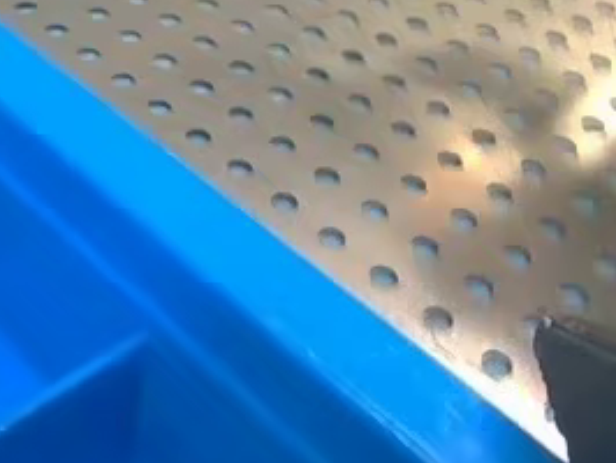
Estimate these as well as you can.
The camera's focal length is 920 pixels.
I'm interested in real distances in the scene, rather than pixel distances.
How far would I have to move to get from the spot at (438, 221) to the spot at (531, 130) in a straight line?
5.1 centimeters.

How far would I have to move to get from the spot at (323, 397) to the spot at (204, 211) in a straight line?
3.1 centimeters.

How far would I have to move to get from the spot at (281, 54) to the spot at (577, 415) in a straight line?
17.1 centimeters.

Please verify whether the lens is less than 40 centimeters from the spot at (438, 221).
Yes.

Tell me which of the spot at (204, 211) and the spot at (531, 130) is more distant from the lens.
The spot at (531, 130).

